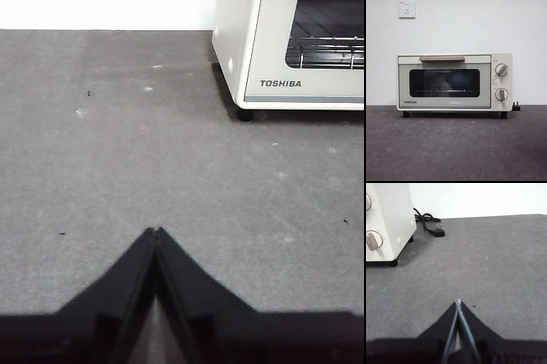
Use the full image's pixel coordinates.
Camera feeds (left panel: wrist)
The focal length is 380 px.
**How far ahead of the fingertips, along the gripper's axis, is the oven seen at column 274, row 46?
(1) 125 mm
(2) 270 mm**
(2) 270 mm

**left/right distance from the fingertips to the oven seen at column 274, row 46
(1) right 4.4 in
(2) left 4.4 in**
(1) right 4.4 in

